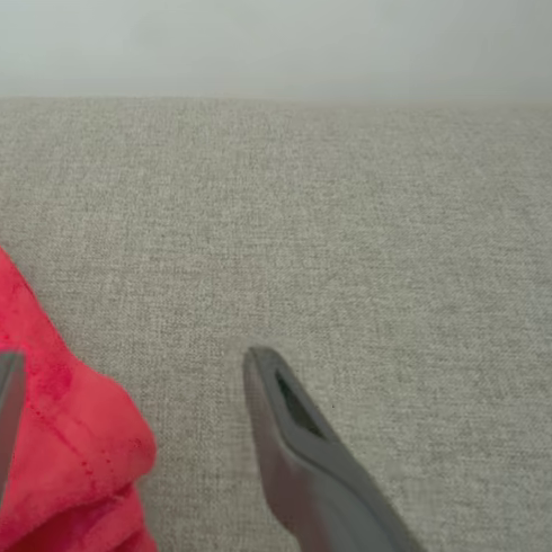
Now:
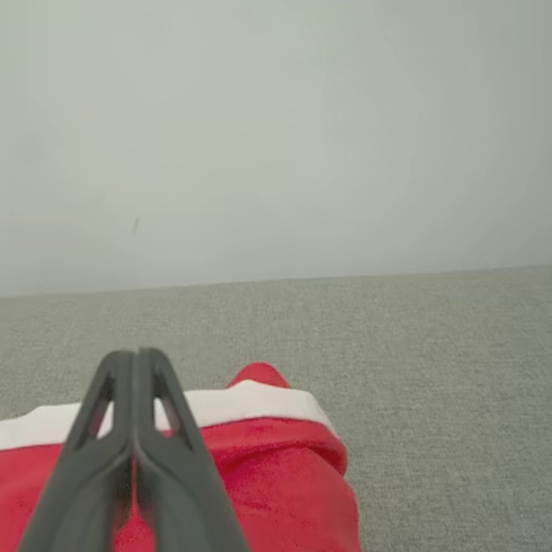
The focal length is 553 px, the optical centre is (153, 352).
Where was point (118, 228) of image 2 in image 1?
out of view
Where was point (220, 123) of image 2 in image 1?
out of view
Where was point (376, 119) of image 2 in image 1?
out of view
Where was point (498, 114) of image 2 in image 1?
out of view
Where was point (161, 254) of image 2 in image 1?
out of view
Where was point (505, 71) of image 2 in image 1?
out of view
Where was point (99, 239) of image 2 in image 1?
out of view
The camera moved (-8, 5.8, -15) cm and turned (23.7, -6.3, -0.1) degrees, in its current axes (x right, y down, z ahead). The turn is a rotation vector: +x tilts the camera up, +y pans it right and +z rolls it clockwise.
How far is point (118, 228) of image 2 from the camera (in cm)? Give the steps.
In image 1: out of view, so can't triangulate
Depth ≈ 57.2 cm
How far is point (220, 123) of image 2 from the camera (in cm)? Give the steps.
In image 1: out of view, so can't triangulate
Depth ≈ 50.4 cm
